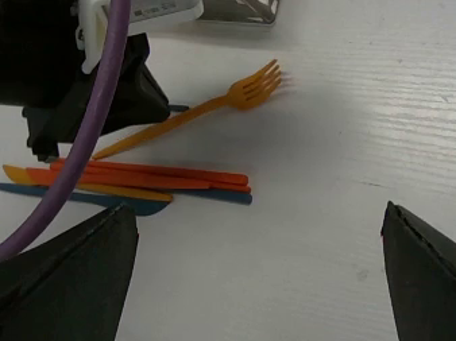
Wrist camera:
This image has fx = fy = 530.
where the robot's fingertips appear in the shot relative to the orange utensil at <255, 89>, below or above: Below
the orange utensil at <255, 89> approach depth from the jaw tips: 7.5 inches
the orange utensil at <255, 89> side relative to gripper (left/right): Left
